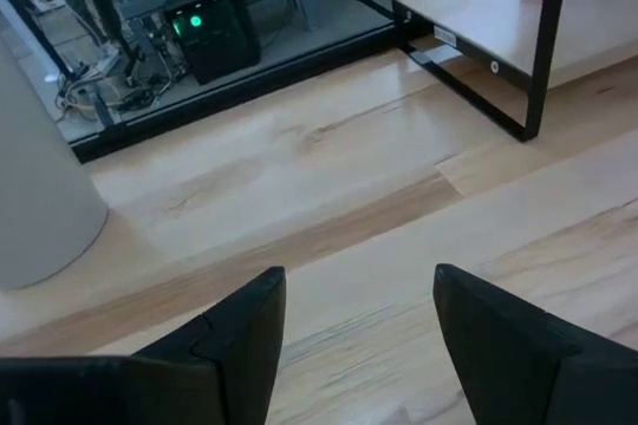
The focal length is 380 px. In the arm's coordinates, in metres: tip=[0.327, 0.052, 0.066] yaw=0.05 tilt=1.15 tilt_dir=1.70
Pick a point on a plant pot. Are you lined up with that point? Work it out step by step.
Plant pot: at (1, 165)
Going straight down, the gripper lands at: (381, 389)
Offset right in the picture ≈ -0.200 m
Offset up in the picture ≈ 0.111 m
Picture right, in the arm's axes = (cos(yaw), sin(yaw)) = (cos(0.05), sin(0.05)) = (0.999, 0.050)
Picture up, in the arm's axes = (-sin(yaw), cos(yaw)) = (-0.050, 0.999)
Move = offset right × picture right + offset up × picture up = -0.200 × (0.999, 0.050) + 0.111 × (-0.050, 0.999) = (-0.205, 0.101) m
Target = tip + move = (0.327, 0.052) + (-0.205, 0.101) = (0.122, 0.153) m
Length of the move = √((-0.205)² + 0.101²) = 0.229 m
Lined up (within 0.02 m)? 0.229 ≥ 0.02, so no
